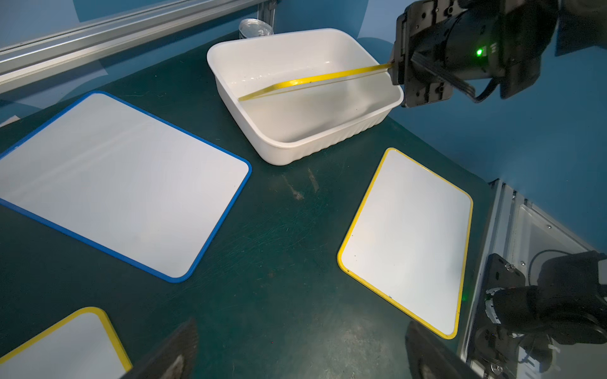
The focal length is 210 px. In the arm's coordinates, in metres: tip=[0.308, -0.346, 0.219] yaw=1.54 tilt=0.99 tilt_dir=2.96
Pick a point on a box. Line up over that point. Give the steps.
Box: pixel (285, 154)
Where the gripper would land: (264, 325)
Gap right in the image ≈ 0.011 m
Gap up in the image ≈ 0.221 m
Image right, in the arm's axes = (cos(yaw), sin(yaw)) = (cos(1.54), sin(1.54)) = (0.031, 1.000)
Image up, in the arm's axes = (-sin(yaw), cos(yaw)) = (-1.000, 0.031)
Move = gap right × image right + gap up × image up = 0.011 × (0.031, 1.000) + 0.221 × (-1.000, 0.031) = (-0.221, 0.018) m
Target = tip + move = (0.308, -0.346) + (-0.221, 0.018) = (0.087, -0.328) m
Length of the move = √((-0.221)² + 0.018²) = 0.222 m
Lined up already (within 0.02 m)? 0.222 ≥ 0.02, so no
